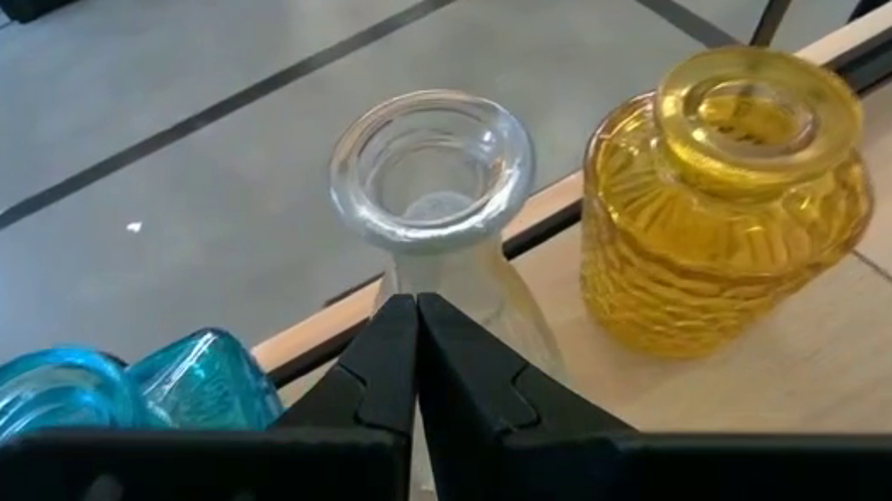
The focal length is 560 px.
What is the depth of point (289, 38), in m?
1.88
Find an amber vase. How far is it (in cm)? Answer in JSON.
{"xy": [725, 202], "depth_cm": 14.6}
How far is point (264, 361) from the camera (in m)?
0.26
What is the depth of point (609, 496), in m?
0.04
